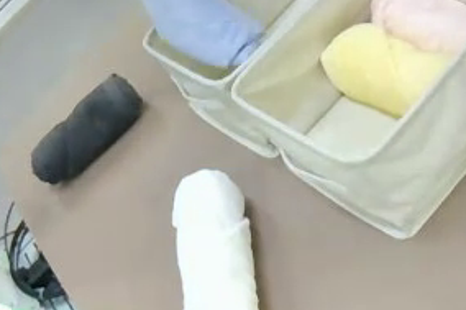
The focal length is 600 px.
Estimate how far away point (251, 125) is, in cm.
66.7
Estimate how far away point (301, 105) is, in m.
0.723
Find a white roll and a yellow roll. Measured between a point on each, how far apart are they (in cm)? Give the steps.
White roll: pixel (214, 240), depth ≈ 62.8 cm
Yellow roll: pixel (378, 71), depth ≈ 67.0 cm
Difference across the image ≈ 26.1 cm
Depth difference = 67.0 - 62.8 = 4.2 cm
Distance = √(difference across the image² + depth difference²) = √(26.1² + 4.2²) = 26.4 cm
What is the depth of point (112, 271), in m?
0.776
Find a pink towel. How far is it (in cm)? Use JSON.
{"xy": [434, 22], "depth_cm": 65.9}
